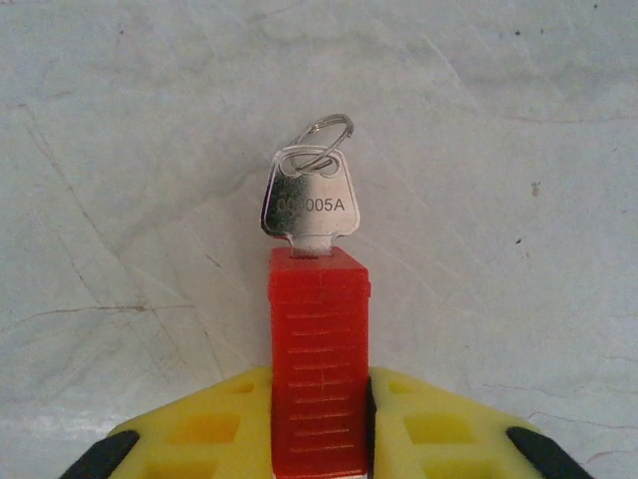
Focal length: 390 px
### Can you measure pixel (208,334) to the red padlock at (319,349)?
[A] 8.8 centimeters [B] 4.5 centimeters
B

### depth from camera for the silvery key at (307,205)
[A] 9.5 centimeters [B] 15.6 centimeters
A

### Estimate depth: the red padlock at (319,349).
[A] 5.2 centimeters [B] 12.3 centimeters [C] 8.0 centimeters [D] 3.4 centimeters
C

### Depth to pixel (598,108), please.
[A] 13.2 centimeters [B] 7.5 centimeters [C] 41.4 centimeters [D] 23.4 centimeters
A

### Please tell me the depth of pixel (510,160) as seen from the camera.
[A] 12.7 centimeters [B] 7.7 centimeters
A

